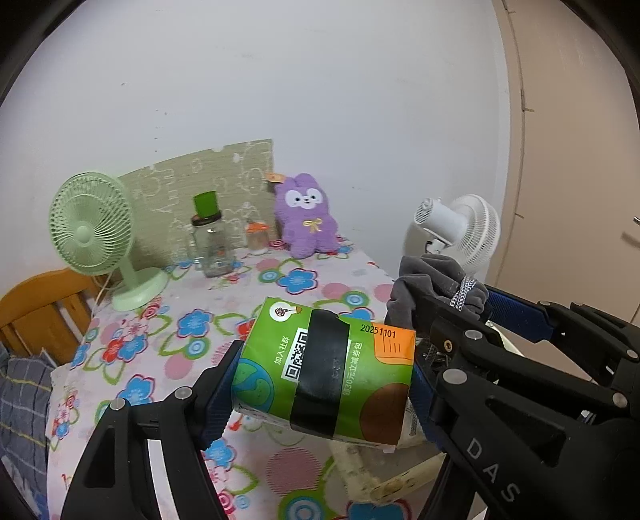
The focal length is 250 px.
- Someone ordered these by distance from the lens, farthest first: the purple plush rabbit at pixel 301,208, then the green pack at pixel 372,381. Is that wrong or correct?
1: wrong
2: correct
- 2
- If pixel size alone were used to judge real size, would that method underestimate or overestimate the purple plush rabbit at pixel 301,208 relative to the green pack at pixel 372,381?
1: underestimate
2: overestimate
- 1
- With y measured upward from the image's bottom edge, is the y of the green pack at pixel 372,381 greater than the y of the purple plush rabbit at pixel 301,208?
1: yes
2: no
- 2
